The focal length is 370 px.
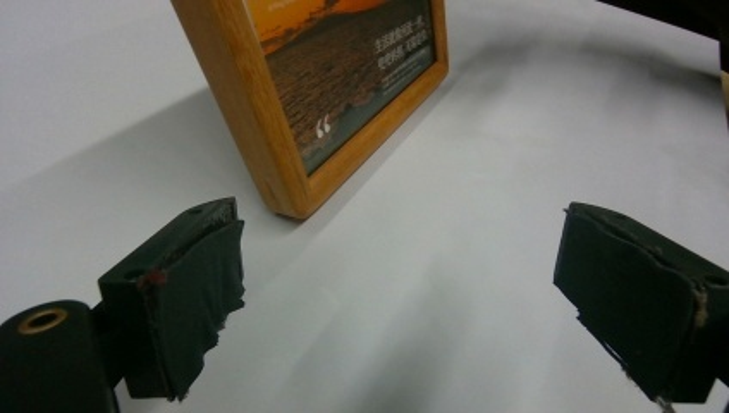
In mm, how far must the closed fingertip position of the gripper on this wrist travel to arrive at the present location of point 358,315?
49

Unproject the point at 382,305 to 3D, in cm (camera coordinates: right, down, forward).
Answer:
(0.7, 3.9, 14.9)

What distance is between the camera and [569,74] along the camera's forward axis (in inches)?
12.21

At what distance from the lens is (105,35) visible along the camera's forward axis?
25.3cm

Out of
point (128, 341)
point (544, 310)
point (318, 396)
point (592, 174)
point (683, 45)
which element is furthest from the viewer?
point (683, 45)

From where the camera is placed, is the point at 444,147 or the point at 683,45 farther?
the point at 683,45

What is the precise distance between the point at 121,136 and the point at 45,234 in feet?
0.21

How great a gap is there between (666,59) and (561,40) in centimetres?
10.7

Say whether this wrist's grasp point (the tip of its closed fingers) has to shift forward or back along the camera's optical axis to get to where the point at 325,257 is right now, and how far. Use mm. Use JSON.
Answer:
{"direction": "forward", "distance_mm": 47}

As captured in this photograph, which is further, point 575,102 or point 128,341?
point 575,102

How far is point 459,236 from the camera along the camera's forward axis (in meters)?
0.18

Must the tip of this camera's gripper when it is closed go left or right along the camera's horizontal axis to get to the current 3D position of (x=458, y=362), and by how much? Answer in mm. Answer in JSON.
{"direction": "right", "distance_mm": 25}

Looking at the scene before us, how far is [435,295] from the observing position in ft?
0.51

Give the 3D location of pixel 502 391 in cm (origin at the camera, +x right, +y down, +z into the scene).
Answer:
(5.0, 6.7, 13.4)

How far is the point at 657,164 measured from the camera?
0.794 ft

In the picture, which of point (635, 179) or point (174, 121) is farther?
point (635, 179)

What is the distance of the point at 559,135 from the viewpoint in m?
0.25

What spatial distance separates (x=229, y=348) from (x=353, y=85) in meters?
0.13

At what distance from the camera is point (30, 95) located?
202mm

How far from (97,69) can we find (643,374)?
29.0 centimetres

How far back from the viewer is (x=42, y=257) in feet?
0.47

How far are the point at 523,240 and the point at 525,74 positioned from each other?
176mm

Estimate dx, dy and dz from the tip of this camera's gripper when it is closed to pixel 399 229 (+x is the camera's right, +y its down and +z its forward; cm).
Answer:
(0.7, 0.3, 6.3)

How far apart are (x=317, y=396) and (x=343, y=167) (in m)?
0.10

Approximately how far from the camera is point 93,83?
217 mm

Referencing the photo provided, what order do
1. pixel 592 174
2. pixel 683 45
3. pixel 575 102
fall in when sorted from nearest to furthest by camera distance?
pixel 592 174
pixel 575 102
pixel 683 45

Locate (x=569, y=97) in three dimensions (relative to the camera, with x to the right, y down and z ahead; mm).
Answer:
(158, -84, 285)
